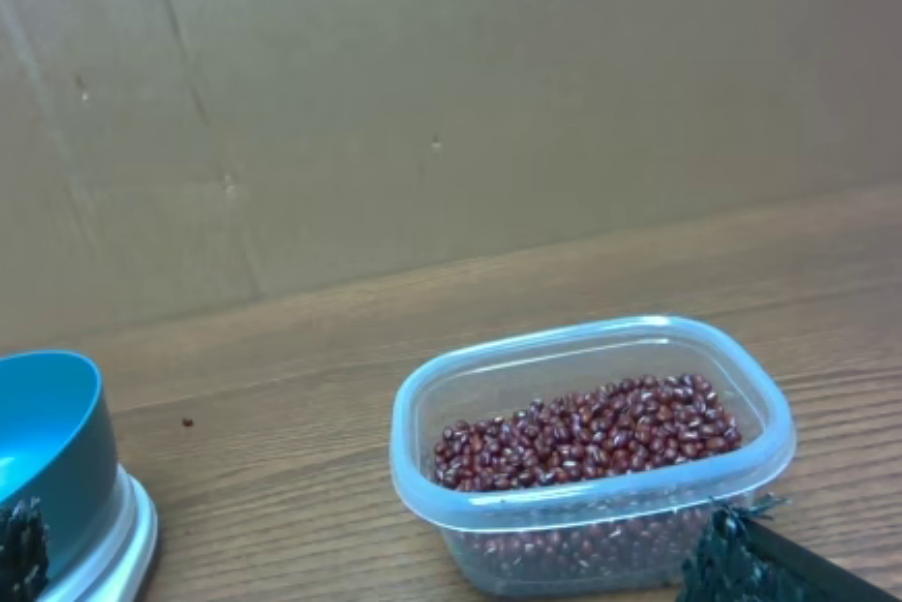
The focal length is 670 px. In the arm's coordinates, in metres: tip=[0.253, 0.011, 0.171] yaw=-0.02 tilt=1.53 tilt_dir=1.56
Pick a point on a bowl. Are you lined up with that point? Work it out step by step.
Bowl: at (582, 536)
Where the gripper would land, going straight down: below the image
Gap right in the image ≈ 0.050 m
Gap up in the image ≈ 0.117 m
Image right, in the arm's axes = (cos(yaw), sin(yaw)) = (cos(-0.02), sin(-0.02)) = (1.000, -0.020)
Image up, in the arm's axes = (-sin(yaw), cos(yaw)) = (0.020, 1.000)
Move = gap right × image right + gap up × image up = 0.050 × (1.000, -0.020) + 0.117 × (0.020, 1.000) = (0.052, 0.116) m
Target = tip + move = (0.253, 0.011) + (0.052, 0.116) = (0.305, 0.127) m
Distance to move = √(0.052² + 0.116²) = 0.127 m
Lined up (within 0.02 m)? 0.127 ≥ 0.02, so no
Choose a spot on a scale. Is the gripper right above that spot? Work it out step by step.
Scale: at (85, 600)
Where the gripper would land, going straight down: below the image
Gap right in the image ≈ -0.176 m
Gap up in the image ≈ 0.146 m
Image right, in the arm's axes = (cos(yaw), sin(yaw)) = (cos(-0.02), sin(-0.02)) = (1.000, -0.020)
Image up, in the arm's axes = (-sin(yaw), cos(yaw)) = (0.020, 1.000)
Move = gap right × image right + gap up × image up = -0.176 × (1.000, -0.020) + 0.146 × (0.020, 1.000) = (-0.173, 0.150) m
Target = tip + move = (0.253, 0.011) + (-0.173, 0.150) = (0.080, 0.161) m
Distance to move = √((-0.173)² + 0.150²) = 0.229 m
Lined up (within 0.02 m)? 0.229 ≥ 0.02, so no
